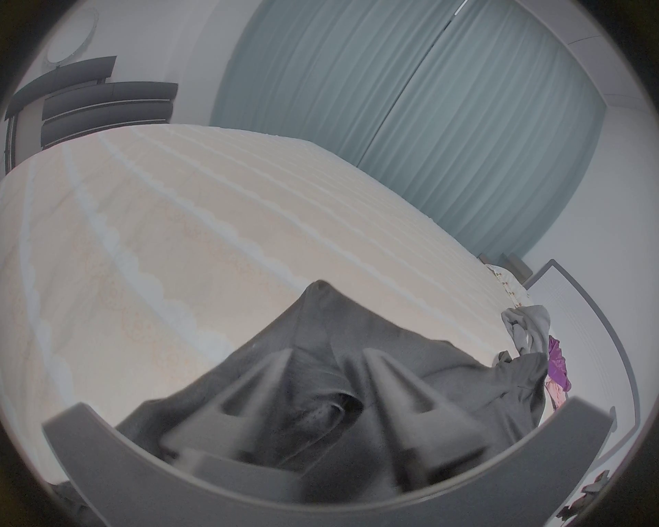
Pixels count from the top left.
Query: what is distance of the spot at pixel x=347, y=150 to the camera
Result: around 1.223 m
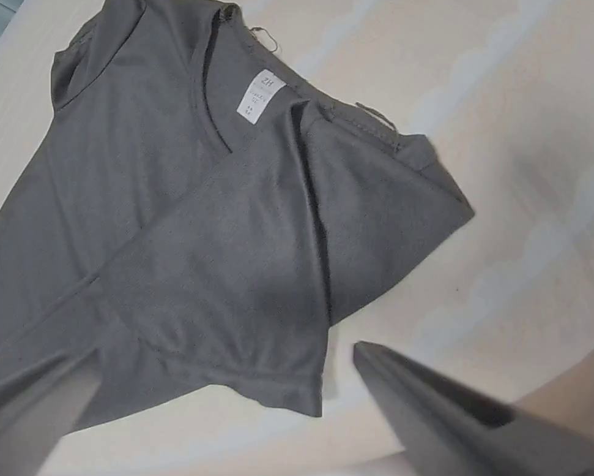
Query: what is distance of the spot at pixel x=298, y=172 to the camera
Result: around 0.156 m
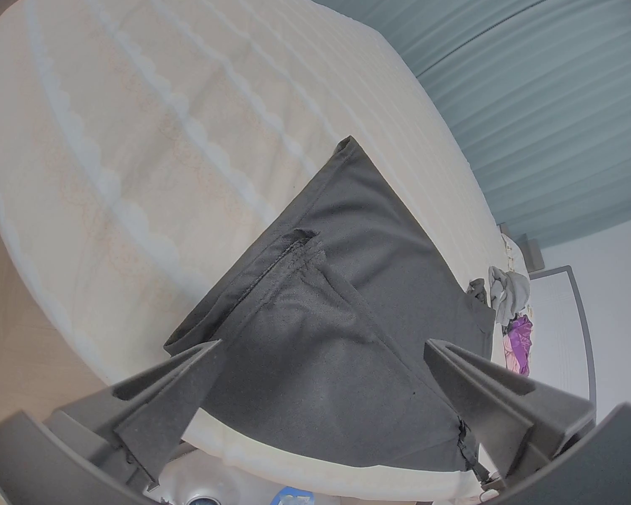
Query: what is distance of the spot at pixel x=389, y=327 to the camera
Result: around 0.221 m
